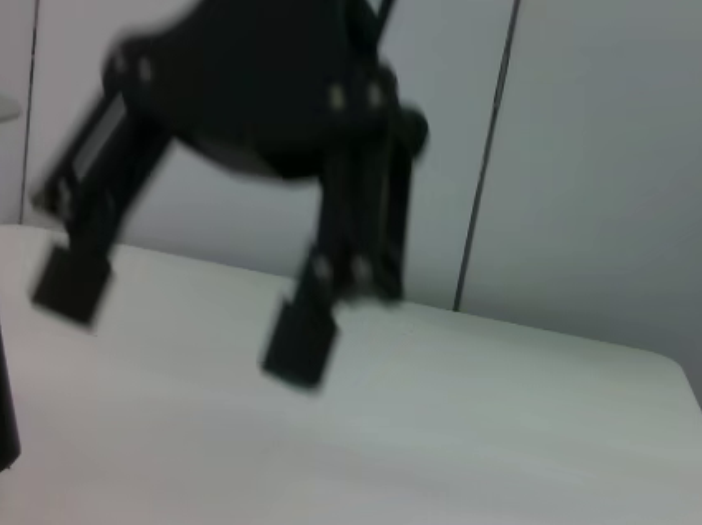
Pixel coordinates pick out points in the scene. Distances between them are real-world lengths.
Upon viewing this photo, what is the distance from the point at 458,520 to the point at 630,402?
0.246 meters

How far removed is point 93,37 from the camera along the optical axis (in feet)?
2.811

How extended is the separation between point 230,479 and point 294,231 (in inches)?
15.40

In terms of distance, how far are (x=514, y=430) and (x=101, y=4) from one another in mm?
499

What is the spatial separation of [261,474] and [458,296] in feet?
1.261

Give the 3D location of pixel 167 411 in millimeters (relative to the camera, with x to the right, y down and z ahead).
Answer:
(-101, 83, 565)

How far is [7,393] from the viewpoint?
0.441 metres

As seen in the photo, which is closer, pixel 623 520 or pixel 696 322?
pixel 623 520

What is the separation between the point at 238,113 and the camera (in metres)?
0.267

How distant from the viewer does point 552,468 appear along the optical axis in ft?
1.883

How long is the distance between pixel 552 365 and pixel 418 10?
30.4cm

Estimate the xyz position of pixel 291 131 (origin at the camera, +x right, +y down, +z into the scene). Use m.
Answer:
(-0.015, -0.034, 0.264)

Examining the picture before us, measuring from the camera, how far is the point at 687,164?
808 millimetres

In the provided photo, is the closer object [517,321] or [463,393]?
[463,393]

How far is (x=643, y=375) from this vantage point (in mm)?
756

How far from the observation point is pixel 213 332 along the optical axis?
0.698 meters

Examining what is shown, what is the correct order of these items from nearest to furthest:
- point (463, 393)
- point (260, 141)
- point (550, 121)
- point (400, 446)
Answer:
point (260, 141) → point (400, 446) → point (463, 393) → point (550, 121)

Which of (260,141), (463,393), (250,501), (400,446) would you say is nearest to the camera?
(260,141)

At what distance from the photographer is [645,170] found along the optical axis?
81.4 centimetres

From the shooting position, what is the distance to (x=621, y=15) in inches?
31.07

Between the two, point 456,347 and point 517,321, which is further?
point 517,321

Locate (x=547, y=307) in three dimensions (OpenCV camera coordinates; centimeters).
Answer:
(16.8, 3.9, 85.3)

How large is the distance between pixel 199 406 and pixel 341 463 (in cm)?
9.4
